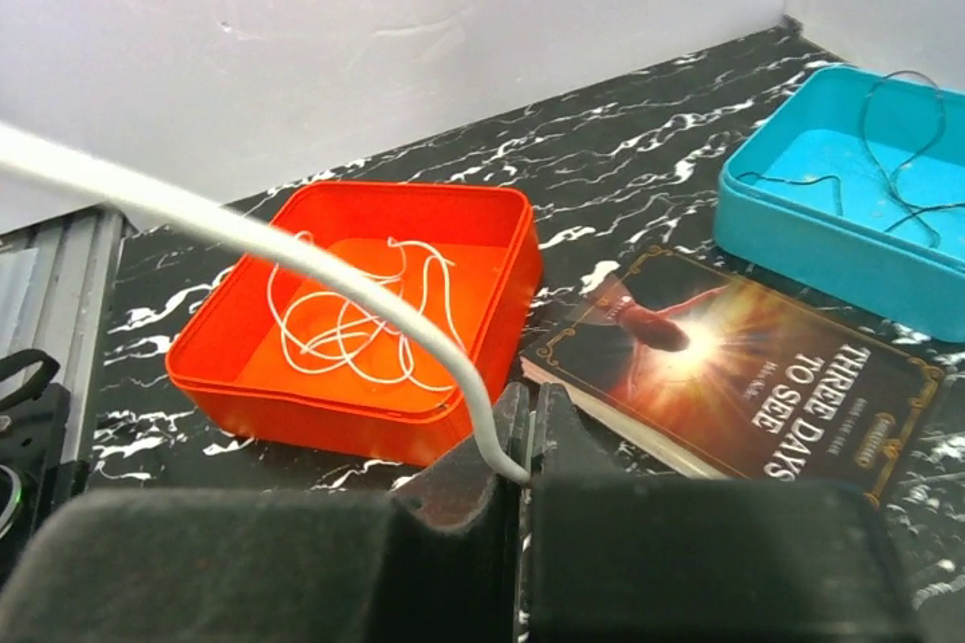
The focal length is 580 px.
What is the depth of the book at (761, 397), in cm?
32.8
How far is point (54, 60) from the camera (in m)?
0.456
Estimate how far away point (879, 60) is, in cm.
57.4
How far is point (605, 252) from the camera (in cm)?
43.6
